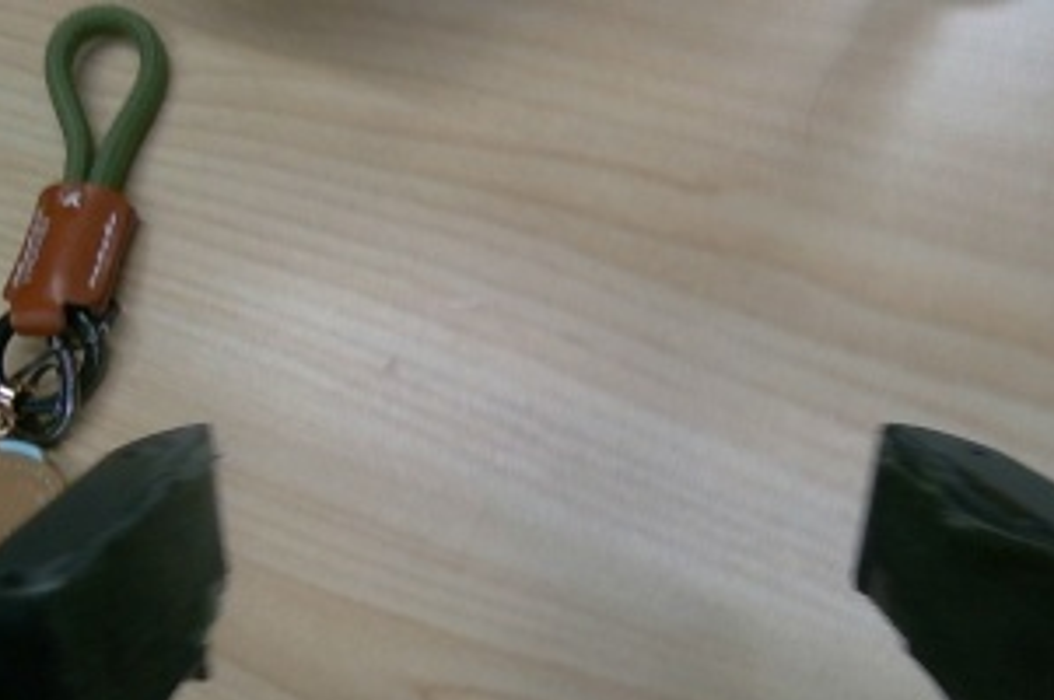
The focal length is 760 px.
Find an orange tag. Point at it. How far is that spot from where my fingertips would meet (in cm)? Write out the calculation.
Where the fingertips would meet: pixel (538, 464), depth ≈ 11.2 cm
Orange tag: pixel (78, 232), depth ≈ 18.1 cm
Forward = object depth - fingertip depth = 18.1 - 11.2 = 6.9 cm
Right of the fingertips ≈ -10.4 cm
Down from the fingertips ≈ -5.1 cm
Total distance = √(forward² + right² + down²) = √(6.9² + (-10.4)² + (-5.1)²) = 13.5 cm
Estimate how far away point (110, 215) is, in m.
0.185
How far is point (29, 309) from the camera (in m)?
0.174
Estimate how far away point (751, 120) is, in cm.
18.3
